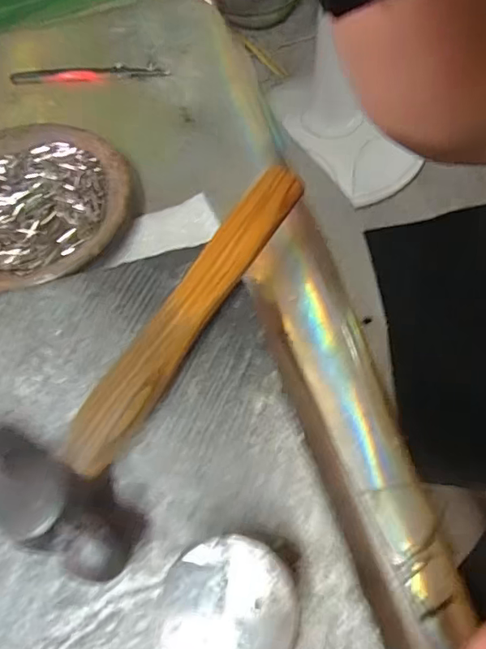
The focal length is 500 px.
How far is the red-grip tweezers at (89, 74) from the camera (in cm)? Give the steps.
Opposite edges: (9, 79), (166, 70)
True span parallel to the image plane: about 10.6 cm
Span in the image = sqrt((166 - 9)^2 + (79 - 70)^2) = 157 px
Distance from the camera = focal length * true span / span in the image = 500 * 10.6 / 157 = 33.8 cm
